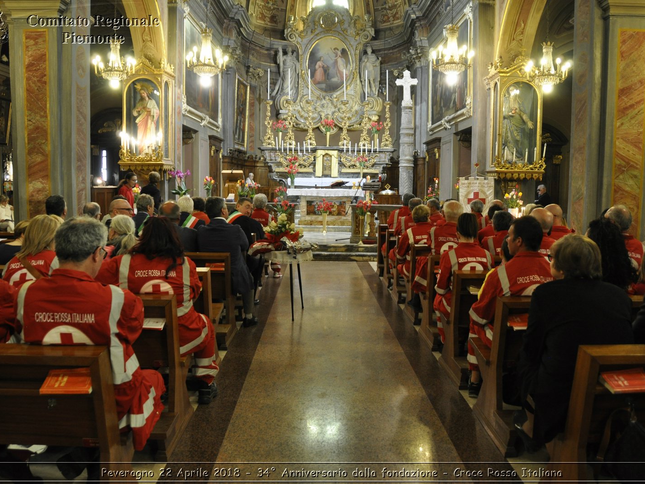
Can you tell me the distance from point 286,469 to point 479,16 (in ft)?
37.4

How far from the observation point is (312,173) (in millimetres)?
17728

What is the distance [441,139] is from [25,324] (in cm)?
1415

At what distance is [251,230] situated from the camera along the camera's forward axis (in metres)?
6.54

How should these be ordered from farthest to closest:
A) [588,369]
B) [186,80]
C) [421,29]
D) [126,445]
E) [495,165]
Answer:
[421,29] > [186,80] > [495,165] > [126,445] > [588,369]

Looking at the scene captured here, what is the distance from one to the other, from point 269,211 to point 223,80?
6748 mm

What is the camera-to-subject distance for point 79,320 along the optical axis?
230 centimetres

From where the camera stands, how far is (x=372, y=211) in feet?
37.7

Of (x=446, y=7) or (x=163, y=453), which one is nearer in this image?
(x=163, y=453)

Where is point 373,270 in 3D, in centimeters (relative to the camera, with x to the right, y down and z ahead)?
(90, 50, 951)

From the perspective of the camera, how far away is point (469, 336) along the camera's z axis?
3.75 meters

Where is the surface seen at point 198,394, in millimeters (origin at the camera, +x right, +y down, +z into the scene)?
(-859, 1059, 3724)

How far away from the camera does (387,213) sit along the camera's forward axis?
1239 centimetres

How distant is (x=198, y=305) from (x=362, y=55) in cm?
1784

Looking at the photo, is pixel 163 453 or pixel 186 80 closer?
pixel 163 453

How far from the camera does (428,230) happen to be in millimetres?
6188

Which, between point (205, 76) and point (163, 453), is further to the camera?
point (205, 76)

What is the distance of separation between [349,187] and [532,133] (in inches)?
226

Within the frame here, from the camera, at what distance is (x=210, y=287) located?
13.1 feet

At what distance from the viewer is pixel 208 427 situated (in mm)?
3305

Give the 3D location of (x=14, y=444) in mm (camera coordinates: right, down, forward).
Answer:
(-1321, 870, 2319)

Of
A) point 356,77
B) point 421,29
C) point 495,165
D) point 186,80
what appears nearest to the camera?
point 495,165

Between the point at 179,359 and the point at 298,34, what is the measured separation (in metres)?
18.6
